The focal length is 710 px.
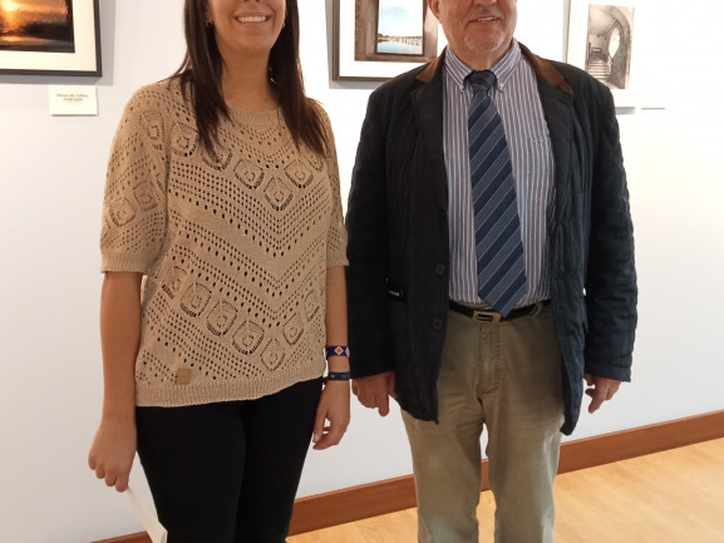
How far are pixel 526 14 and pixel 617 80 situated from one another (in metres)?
0.43

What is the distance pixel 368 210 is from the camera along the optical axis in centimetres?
150

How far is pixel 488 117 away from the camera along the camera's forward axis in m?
1.42

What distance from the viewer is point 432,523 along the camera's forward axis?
1571 mm

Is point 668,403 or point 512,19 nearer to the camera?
point 512,19

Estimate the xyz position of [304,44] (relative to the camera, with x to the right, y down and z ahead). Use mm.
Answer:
(-172, -678, 2100)

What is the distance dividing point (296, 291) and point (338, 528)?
1.45 metres

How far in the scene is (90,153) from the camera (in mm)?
1940

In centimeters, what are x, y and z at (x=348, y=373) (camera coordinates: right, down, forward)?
(-3, 20, 136)

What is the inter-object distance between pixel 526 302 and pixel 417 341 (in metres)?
0.24

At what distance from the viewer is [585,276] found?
154 cm

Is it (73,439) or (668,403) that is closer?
(73,439)

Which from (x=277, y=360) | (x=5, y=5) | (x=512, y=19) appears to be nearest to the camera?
(x=277, y=360)

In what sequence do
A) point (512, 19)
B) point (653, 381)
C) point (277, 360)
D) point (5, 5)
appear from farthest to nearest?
point (653, 381) > point (5, 5) > point (512, 19) > point (277, 360)

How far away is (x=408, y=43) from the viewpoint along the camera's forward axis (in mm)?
2205

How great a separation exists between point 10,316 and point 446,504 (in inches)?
49.8

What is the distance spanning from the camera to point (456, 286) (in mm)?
1440

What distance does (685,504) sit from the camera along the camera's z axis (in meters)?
2.50

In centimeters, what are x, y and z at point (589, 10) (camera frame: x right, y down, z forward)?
(78, -90, 241)

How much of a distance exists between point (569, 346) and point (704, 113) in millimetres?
1721

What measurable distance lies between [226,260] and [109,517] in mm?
1363

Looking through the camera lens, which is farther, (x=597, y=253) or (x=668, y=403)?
(x=668, y=403)

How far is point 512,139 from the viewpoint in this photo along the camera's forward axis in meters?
1.41
